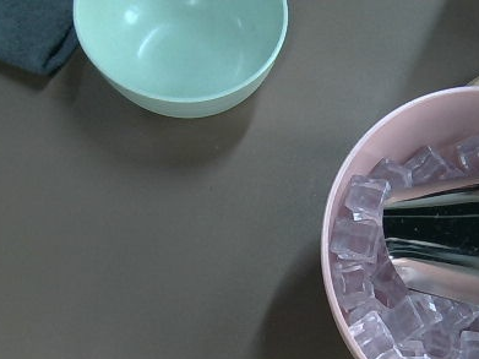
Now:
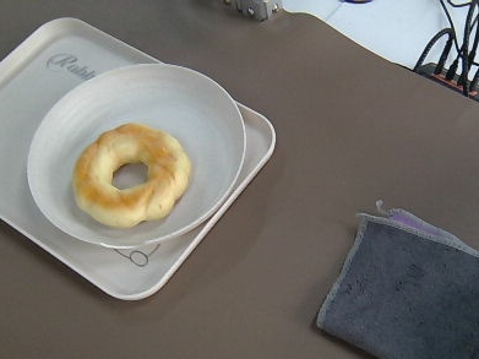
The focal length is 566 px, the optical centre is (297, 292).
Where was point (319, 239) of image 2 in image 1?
out of view
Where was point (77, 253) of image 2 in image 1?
out of view
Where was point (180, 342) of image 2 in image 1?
out of view
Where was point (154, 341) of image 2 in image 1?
out of view
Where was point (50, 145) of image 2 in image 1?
out of view
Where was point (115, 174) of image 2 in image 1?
out of view
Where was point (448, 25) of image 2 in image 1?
out of view
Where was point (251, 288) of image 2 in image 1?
out of view
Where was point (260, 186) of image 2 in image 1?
out of view
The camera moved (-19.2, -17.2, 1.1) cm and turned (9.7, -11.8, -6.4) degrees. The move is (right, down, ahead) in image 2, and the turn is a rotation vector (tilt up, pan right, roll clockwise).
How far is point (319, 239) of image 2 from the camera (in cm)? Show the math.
In image 1: out of view, so can't triangulate
Depth by eye: about 49.5 cm
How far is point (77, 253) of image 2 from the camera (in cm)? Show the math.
In image 1: out of view, so can't triangulate
Depth by eye: about 50.3 cm
